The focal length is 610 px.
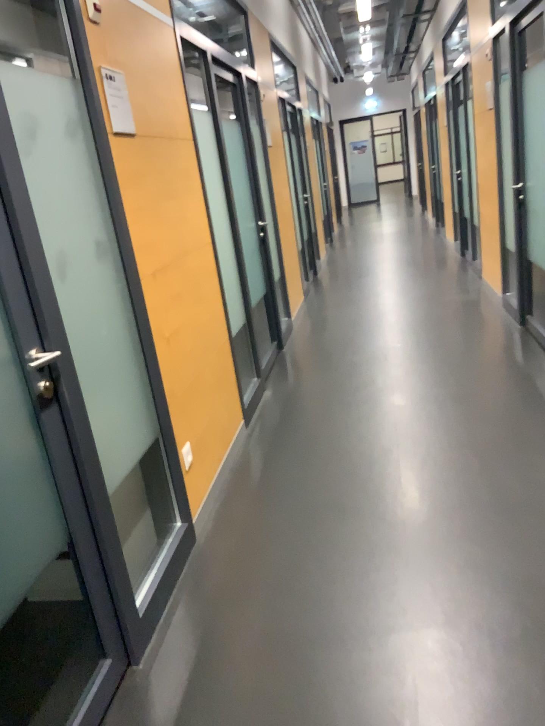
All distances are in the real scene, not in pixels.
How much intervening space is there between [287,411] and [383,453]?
87 cm

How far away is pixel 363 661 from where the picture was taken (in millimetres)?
1750

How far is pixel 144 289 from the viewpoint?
7.18 ft

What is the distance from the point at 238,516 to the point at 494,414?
1.47 m

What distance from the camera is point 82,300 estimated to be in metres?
1.78

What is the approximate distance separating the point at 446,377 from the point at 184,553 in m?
2.11

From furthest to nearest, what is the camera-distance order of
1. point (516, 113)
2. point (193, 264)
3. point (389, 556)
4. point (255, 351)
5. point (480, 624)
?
point (516, 113), point (255, 351), point (193, 264), point (389, 556), point (480, 624)

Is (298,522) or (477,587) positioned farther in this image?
(298,522)

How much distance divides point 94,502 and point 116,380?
0.44 metres

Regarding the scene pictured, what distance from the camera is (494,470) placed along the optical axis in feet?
8.62

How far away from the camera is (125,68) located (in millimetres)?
2283

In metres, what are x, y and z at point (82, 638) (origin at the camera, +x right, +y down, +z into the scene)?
(-0.63, 0.95, 2.04)

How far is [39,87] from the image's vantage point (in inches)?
66.0

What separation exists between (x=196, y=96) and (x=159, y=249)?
1.24 metres

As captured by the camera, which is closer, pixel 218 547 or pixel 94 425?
pixel 94 425

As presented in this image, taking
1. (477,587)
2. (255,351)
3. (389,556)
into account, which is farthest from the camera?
(255,351)

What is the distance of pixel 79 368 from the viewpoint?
1674 mm

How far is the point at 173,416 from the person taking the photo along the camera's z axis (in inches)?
91.0

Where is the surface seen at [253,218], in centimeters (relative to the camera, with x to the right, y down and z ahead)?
(-13, -96, 426)

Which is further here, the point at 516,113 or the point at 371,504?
the point at 516,113

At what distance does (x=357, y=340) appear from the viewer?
189 inches

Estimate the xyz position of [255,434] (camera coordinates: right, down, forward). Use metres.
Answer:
(-0.09, 0.44, 3.40)

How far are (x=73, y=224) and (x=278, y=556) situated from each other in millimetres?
1391
